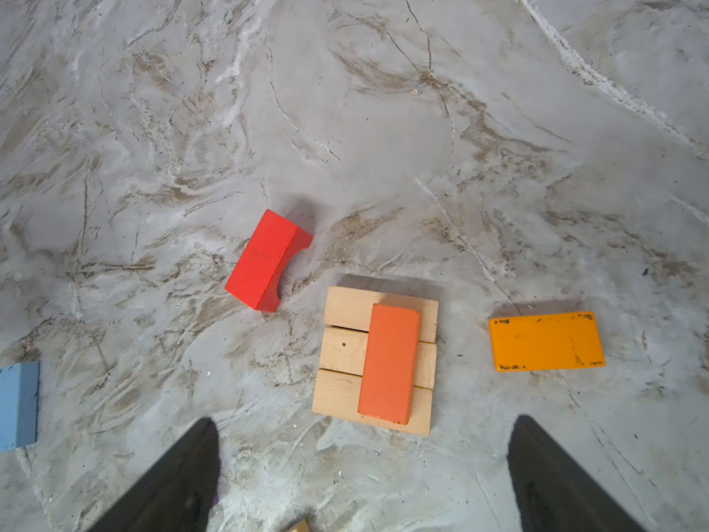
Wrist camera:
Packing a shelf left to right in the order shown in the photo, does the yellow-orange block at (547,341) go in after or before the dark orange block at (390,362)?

after

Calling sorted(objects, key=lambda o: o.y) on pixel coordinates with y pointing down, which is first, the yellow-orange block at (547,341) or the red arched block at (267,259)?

the red arched block

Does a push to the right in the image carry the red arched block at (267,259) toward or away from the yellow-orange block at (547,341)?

toward

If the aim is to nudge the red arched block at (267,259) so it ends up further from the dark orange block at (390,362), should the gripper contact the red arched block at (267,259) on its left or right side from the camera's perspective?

right

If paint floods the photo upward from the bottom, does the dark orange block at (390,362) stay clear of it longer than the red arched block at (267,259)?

no

